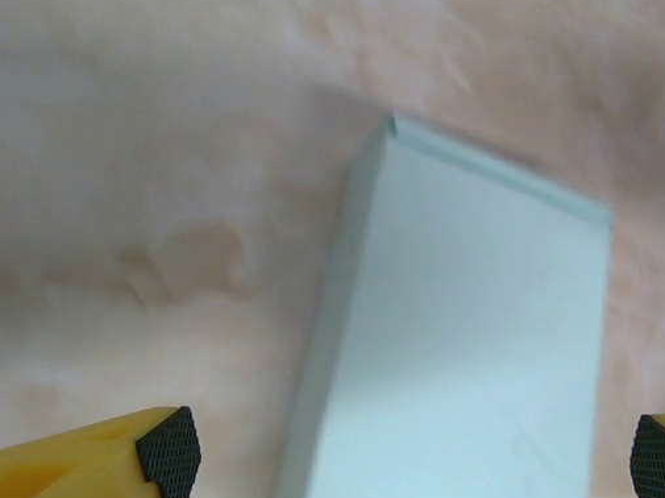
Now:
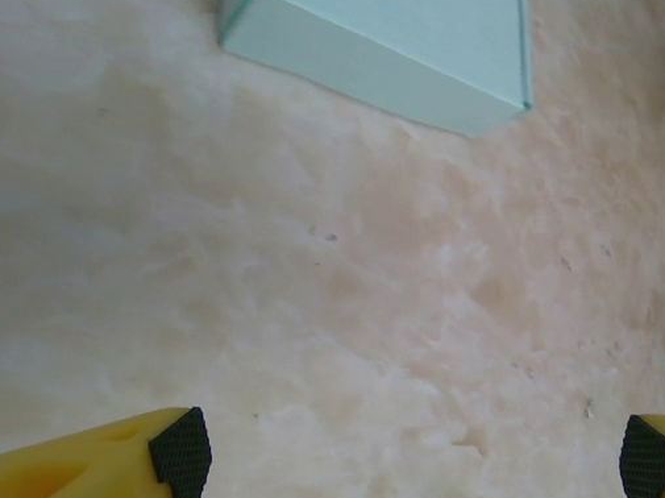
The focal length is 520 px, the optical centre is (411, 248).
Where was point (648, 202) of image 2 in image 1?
[640, 265]
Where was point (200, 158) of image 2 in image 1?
out of view
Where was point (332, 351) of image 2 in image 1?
out of view
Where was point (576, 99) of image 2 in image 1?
hidden
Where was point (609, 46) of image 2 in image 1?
[533, 31]
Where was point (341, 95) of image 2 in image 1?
out of view
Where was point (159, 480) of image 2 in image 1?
on the gripper
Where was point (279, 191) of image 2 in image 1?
out of view
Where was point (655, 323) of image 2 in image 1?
out of view
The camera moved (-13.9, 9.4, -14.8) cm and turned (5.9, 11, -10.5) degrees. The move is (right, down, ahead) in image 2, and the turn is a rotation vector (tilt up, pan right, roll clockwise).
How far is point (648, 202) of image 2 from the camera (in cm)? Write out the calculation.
Same point in image 1: (640, 265)
Lens distortion: small
With the camera's turn undone = (640, 265) rotated by (-5.9, -11, 10.5) degrees = (520, 347)
Shift in y = 347 - 202 = 145 px
Pixels from centre = 347 - 248 = 99 px
Depth = (focal length * move down - pixels from centre * move ahead) / shift = (520 * 9.4 - 99 * (-14.8)) / 145 = (4888 - (-1465.2)) / 145 = 6353.2 / 145 = 43.8 cm
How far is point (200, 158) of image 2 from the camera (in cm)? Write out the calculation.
Same point in image 1: out of view, so can't triangulate
Depth by eye ~ 20.1 cm
